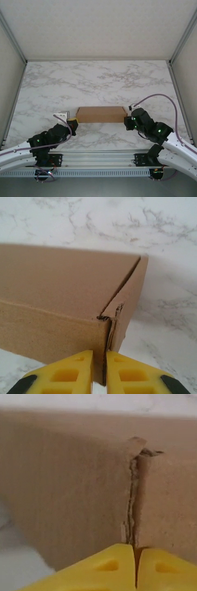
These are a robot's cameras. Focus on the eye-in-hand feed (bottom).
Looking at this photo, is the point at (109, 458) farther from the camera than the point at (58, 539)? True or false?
False.
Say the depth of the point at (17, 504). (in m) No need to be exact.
About 0.19m.
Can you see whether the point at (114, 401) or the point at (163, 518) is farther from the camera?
The point at (114, 401).
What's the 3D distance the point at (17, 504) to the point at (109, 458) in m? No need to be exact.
About 0.10m.
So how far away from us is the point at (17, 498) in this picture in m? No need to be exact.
About 0.19m.
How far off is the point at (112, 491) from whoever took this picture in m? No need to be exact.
About 0.10m.
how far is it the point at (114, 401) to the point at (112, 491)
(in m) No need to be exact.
About 0.22m.
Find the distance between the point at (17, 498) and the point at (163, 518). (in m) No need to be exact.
About 0.11m.
